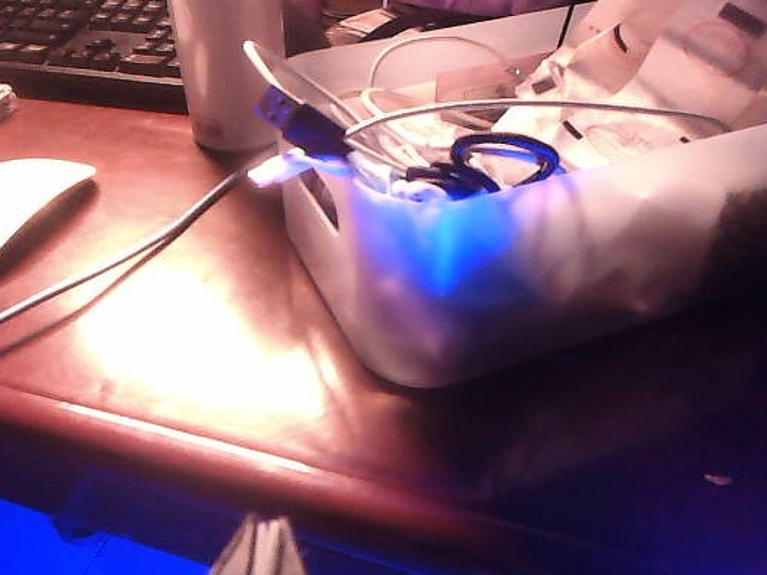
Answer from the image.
jaw tips to the box at pixel (445, 291) forward along the tool axis:
132 millimeters.
left/right shift for the box at pixel (445, 291):
Right: 47 millimeters.
